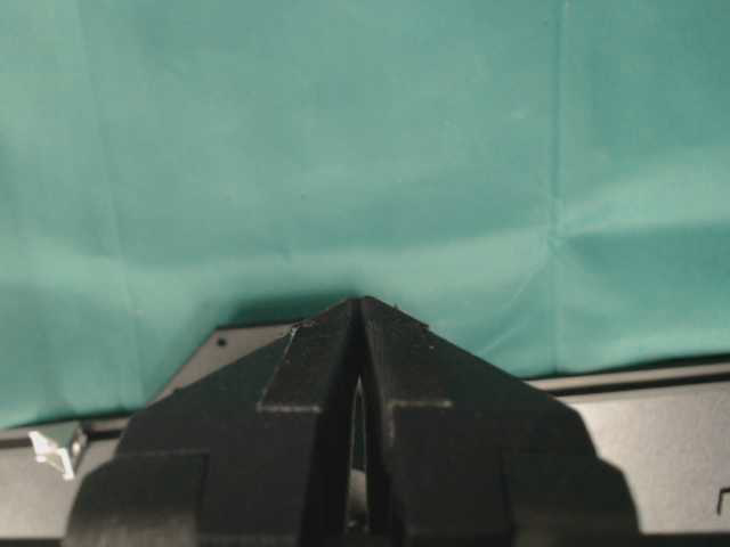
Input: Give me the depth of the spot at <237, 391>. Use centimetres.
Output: 9.0cm.
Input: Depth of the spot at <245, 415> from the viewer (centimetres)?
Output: 8.3cm.
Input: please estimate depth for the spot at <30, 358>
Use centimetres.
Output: 41.3cm.
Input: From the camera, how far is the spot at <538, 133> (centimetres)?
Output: 38.1cm.
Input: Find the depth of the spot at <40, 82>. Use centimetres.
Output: 35.8cm.
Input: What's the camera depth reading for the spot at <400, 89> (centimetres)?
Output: 36.9cm.
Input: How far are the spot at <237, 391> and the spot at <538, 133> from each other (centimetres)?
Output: 32.3cm.
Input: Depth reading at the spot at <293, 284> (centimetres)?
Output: 40.5cm.
